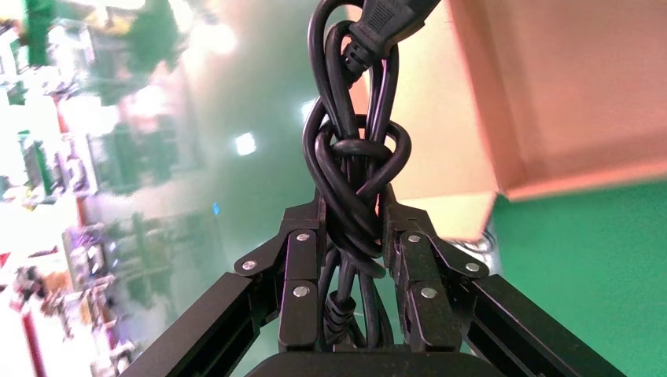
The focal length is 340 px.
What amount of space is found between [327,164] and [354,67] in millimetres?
43

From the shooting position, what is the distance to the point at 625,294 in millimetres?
312

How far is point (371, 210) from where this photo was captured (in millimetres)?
149

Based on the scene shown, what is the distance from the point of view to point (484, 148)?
33.9 centimetres

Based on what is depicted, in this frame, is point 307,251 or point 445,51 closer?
point 307,251

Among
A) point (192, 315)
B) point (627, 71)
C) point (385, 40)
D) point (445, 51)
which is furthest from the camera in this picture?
point (445, 51)

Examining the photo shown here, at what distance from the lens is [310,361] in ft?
0.239

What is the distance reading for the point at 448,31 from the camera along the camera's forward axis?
36.5 centimetres

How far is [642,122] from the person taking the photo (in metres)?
0.285

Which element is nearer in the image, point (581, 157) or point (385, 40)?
point (385, 40)

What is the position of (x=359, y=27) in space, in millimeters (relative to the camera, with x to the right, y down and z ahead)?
(10, -66, 136)

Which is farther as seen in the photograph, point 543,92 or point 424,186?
point 424,186

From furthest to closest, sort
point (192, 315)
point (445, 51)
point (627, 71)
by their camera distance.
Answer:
point (445, 51) → point (627, 71) → point (192, 315)

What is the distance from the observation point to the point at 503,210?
37.7 centimetres

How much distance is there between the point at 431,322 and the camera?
0.089 meters

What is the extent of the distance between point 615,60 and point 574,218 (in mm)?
144

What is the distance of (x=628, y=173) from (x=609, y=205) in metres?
0.037

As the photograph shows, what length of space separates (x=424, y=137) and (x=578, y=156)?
0.160 meters

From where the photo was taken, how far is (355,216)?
14.6 centimetres

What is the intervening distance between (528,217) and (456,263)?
29.6cm

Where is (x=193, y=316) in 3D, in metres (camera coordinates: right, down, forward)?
(-0.038, 0.034, 0.092)

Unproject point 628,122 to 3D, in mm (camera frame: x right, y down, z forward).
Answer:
(252, -60, 291)

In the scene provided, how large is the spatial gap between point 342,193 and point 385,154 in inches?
1.02
